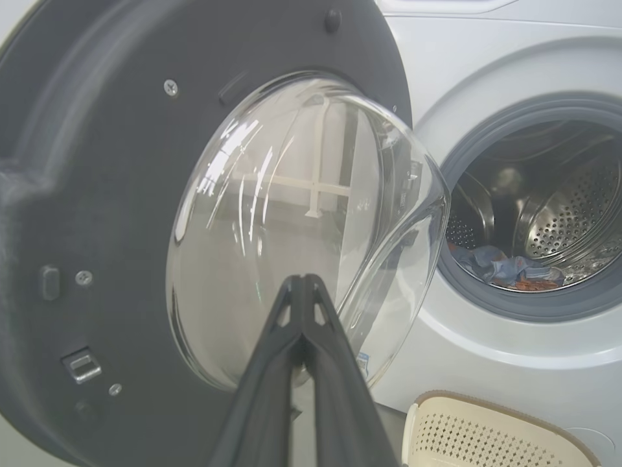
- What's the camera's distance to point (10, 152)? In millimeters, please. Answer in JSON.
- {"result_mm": 104}
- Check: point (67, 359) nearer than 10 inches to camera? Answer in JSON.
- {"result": true}
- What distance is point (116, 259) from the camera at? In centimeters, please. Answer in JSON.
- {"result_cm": 13.5}
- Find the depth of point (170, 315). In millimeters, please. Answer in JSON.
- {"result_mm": 167}
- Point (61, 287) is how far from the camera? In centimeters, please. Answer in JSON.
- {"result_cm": 11.8}
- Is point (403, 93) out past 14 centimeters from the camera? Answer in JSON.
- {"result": true}
